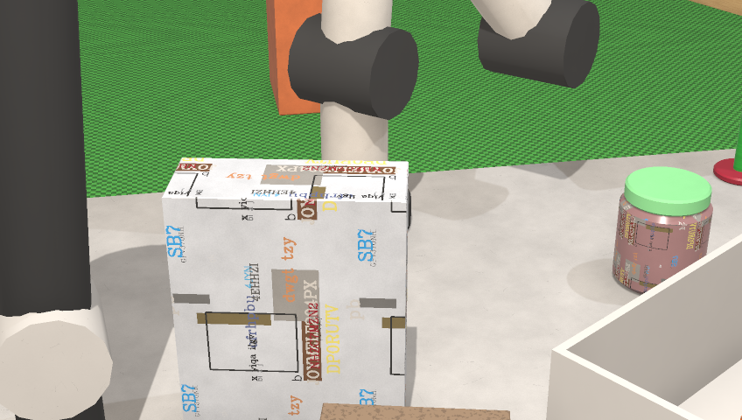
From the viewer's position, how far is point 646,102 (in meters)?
3.588

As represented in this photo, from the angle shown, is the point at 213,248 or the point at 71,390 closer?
the point at 71,390

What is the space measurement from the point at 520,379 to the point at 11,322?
0.401 m

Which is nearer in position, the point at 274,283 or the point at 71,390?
the point at 71,390

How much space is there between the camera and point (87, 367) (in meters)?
0.638

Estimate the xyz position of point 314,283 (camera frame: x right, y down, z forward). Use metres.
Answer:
(-0.037, 0.049, 0.735)

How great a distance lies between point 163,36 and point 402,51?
336.9 cm

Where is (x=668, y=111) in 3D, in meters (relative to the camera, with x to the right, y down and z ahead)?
(0.934, -0.310, 3.520)

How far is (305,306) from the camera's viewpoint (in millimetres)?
743

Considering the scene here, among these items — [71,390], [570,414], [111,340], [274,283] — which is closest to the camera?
[71,390]

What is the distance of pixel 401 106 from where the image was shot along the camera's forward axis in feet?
3.363

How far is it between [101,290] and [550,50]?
459 millimetres

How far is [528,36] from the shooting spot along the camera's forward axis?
1036 millimetres

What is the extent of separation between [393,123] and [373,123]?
2.425m

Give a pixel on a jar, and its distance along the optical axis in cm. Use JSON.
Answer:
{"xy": [661, 226], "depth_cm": 93.5}

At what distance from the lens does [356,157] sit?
3.383ft

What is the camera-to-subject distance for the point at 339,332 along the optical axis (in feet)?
2.462

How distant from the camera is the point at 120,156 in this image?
3.226m
